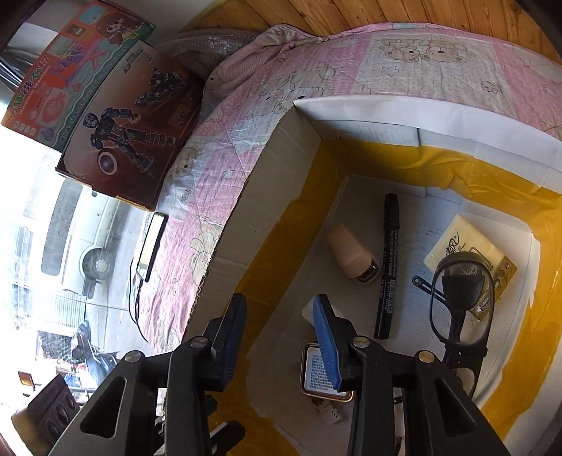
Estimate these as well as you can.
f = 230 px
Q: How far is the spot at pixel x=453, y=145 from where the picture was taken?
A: 10.4 cm
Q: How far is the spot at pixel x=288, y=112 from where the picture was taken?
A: 15.2 cm
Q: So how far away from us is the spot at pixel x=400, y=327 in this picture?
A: 16.3 cm
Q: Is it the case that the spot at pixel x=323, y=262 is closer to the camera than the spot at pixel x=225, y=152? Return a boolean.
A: true
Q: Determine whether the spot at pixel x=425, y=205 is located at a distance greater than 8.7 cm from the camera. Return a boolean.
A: true
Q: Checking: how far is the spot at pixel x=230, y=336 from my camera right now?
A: 8.1 cm
